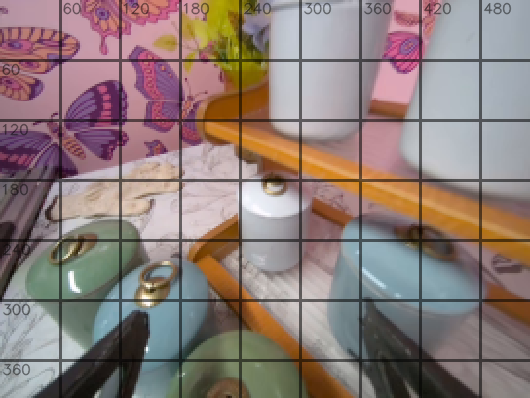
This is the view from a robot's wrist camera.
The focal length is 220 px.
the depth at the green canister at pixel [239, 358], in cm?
Approximately 12.1 cm
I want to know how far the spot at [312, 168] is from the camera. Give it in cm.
Approximately 13.4 cm
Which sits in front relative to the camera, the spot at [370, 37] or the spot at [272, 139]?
The spot at [370, 37]
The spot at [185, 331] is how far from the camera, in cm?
Approximately 13.6 cm
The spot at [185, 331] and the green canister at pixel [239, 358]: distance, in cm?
Approximately 3.8 cm
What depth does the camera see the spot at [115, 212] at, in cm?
Approximately 34.4 cm
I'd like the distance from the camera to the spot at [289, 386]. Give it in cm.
Approximately 11.6 cm
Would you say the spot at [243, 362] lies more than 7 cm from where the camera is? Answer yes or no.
Yes
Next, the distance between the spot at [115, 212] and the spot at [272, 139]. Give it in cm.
Approximately 31.4 cm
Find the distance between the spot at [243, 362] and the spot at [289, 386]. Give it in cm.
Approximately 2.6 cm
